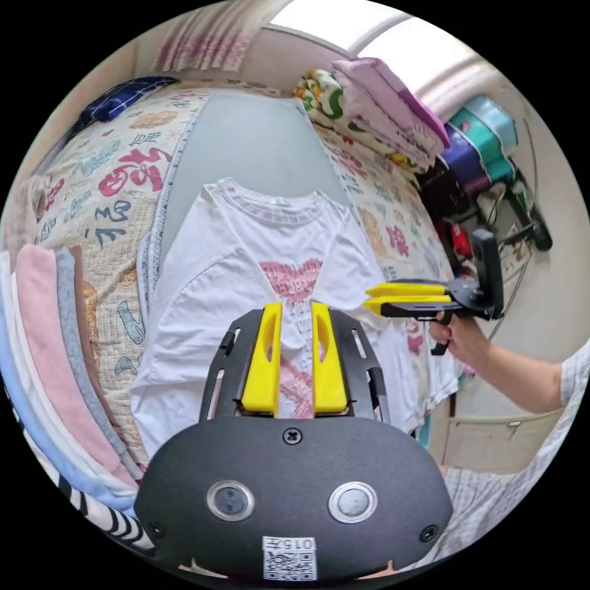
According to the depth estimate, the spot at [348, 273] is 451 mm from the camera.
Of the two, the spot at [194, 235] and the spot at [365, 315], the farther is the spot at [365, 315].
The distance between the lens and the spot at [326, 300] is 395 mm.
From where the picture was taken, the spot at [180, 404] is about 206 mm away.
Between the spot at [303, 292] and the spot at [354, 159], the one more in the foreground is the spot at [303, 292].
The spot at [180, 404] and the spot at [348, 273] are 471 mm apart.
